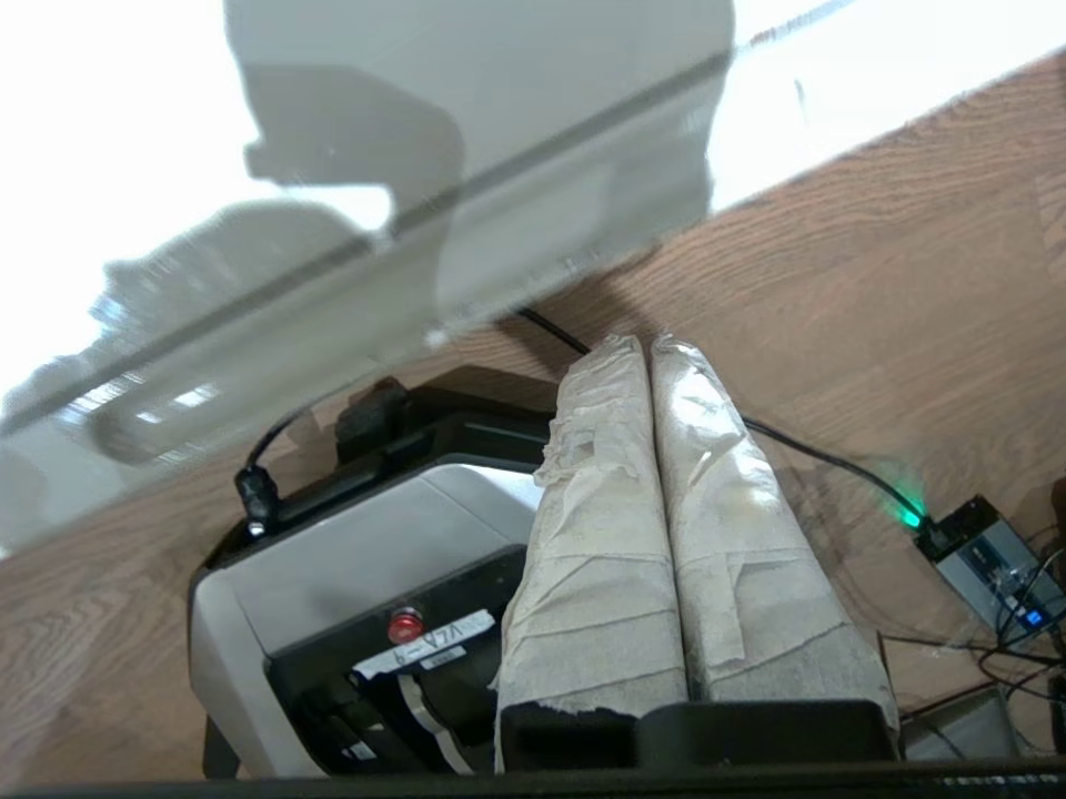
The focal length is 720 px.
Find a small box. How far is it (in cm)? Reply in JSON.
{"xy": [992, 555], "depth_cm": 86.6}
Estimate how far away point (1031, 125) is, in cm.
68.4
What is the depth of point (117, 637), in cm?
88.6
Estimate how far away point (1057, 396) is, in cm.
82.8
